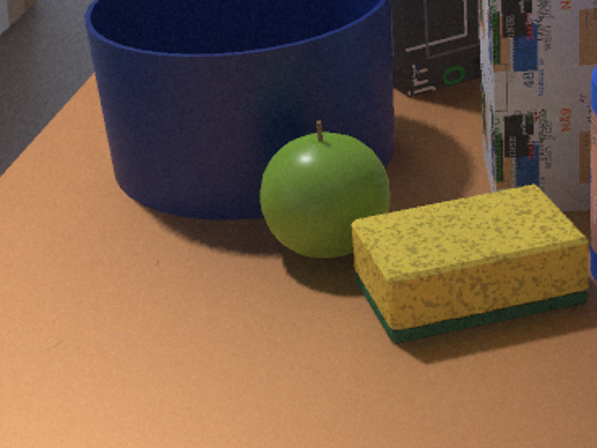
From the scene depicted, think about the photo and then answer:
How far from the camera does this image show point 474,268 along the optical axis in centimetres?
64.0

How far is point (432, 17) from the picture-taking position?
874 millimetres

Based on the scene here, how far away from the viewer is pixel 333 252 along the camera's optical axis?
70.3cm

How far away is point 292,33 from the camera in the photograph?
34.84 inches

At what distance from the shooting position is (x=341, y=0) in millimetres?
855

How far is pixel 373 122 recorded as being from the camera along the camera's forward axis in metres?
0.782

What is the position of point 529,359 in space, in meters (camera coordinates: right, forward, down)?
(0.101, 0.629, 0.059)

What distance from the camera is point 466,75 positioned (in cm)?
90.2

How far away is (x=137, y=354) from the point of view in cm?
65.9

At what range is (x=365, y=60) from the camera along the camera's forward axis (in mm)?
759
